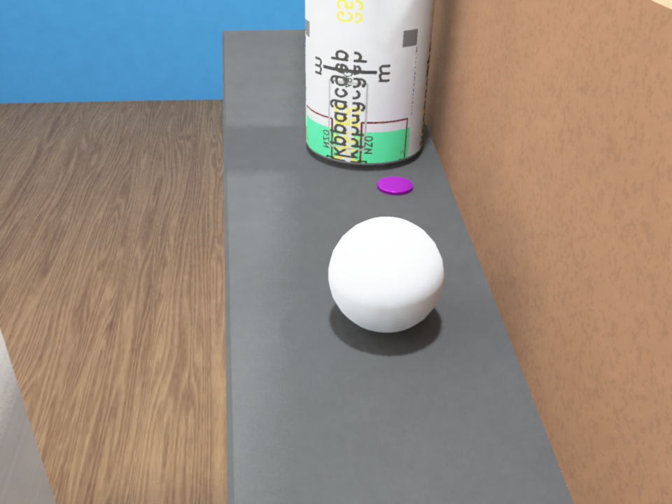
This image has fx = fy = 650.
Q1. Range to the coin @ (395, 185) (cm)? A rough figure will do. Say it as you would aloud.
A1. thirty-three centimetres

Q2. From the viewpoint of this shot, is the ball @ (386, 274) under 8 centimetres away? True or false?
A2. false

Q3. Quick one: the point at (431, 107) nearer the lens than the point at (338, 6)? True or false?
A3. false

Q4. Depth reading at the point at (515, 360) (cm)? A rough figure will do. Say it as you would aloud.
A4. twenty-two centimetres

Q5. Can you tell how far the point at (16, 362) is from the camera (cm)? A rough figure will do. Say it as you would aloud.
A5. one hundred fifty-seven centimetres

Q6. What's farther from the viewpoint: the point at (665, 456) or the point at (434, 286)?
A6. the point at (434, 286)

